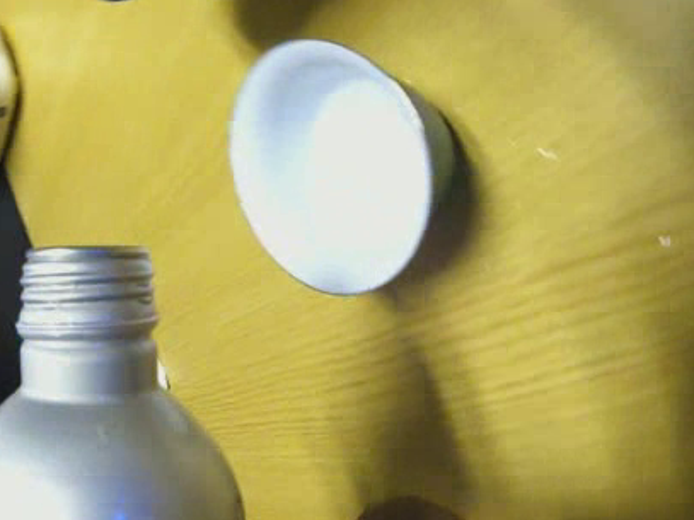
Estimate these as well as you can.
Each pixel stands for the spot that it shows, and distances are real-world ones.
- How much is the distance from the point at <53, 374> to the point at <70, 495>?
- 2.4 centimeters
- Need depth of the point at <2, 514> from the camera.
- 6.8 centimeters
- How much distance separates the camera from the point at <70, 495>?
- 7.1 centimeters
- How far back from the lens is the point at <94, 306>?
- 8.2 centimeters
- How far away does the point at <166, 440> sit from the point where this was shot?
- 8.6 centimeters
